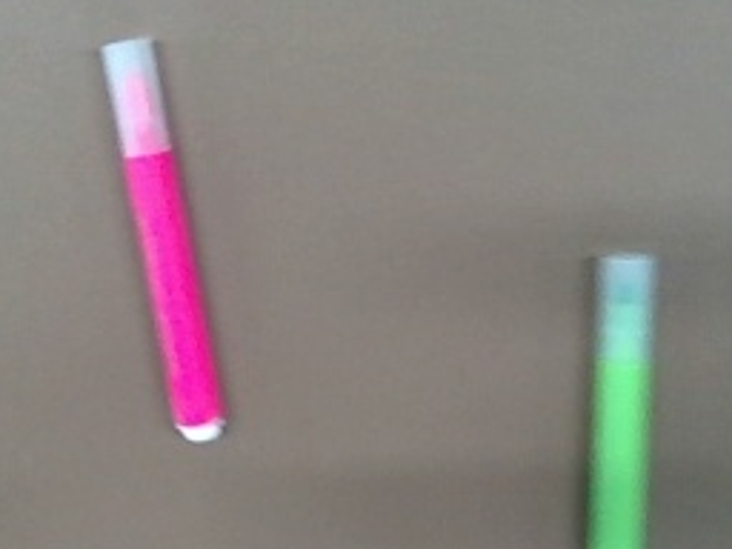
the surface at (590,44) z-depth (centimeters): 36.7
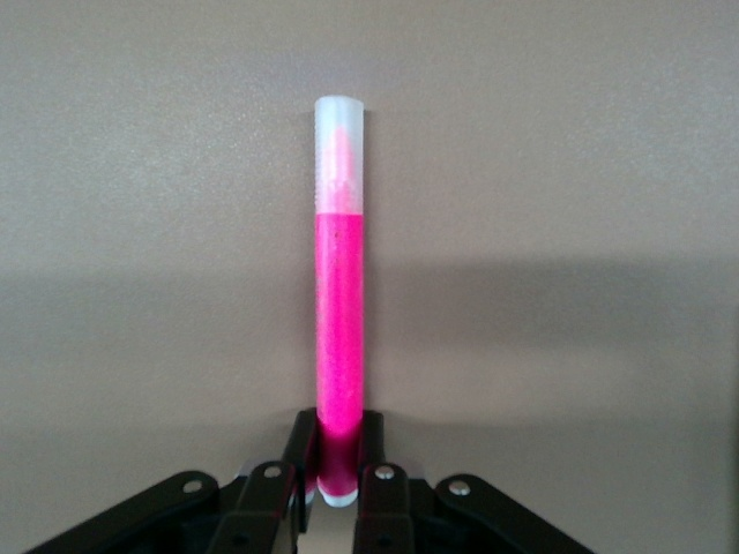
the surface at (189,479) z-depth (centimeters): 11.2
